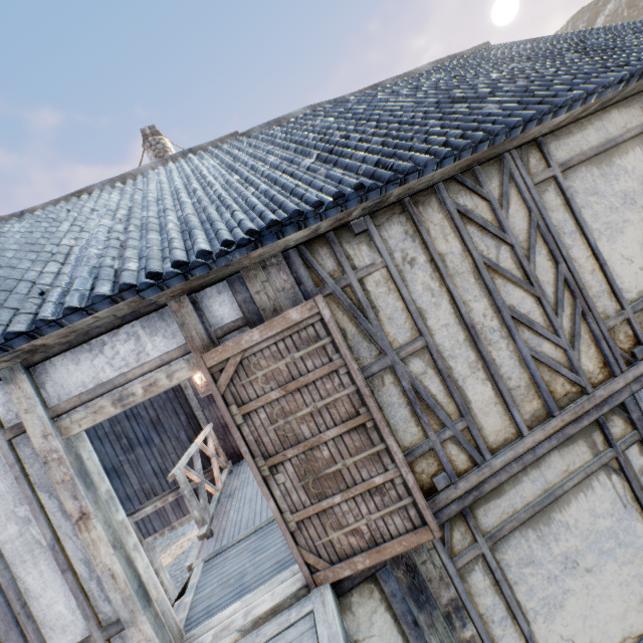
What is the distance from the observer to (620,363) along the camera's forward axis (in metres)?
3.49

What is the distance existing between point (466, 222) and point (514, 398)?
1888mm

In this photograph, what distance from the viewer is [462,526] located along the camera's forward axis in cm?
310

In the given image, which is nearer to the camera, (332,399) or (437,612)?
(332,399)

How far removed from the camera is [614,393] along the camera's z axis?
11.3 feet

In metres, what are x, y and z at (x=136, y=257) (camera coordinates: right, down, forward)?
(-1.51, -0.52, 2.62)

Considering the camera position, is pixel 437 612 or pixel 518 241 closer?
pixel 437 612

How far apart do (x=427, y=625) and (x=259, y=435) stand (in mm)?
2329

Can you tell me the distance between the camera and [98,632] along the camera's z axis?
8.33 feet

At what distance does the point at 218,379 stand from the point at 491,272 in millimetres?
2920

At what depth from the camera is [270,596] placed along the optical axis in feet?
9.33

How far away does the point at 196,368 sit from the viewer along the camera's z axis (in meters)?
2.83

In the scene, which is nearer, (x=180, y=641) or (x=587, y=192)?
(x=180, y=641)

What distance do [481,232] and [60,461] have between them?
4.39 m

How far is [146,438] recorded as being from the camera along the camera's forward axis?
311 inches

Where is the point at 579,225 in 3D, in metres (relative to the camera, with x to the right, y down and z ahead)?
(2.87, -1.07, 3.59)

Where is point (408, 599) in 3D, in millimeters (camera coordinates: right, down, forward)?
(785, 2508, 2902)

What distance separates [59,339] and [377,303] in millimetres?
2649

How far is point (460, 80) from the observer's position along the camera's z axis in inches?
189

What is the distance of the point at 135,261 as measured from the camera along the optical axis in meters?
2.55

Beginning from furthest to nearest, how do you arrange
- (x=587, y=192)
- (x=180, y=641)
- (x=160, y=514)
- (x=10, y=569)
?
(x=160, y=514) > (x=587, y=192) > (x=180, y=641) > (x=10, y=569)

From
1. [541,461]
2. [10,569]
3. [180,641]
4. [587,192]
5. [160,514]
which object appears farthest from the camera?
[160,514]

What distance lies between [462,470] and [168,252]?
3.33 metres
